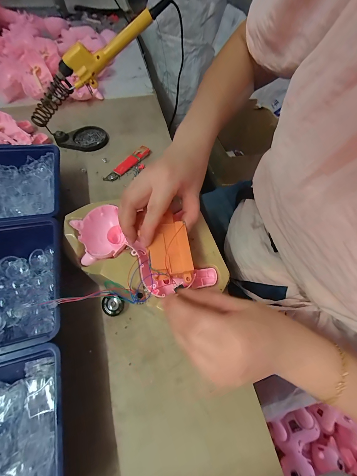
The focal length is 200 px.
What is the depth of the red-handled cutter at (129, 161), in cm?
37.4
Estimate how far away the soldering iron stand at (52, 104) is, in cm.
35.8
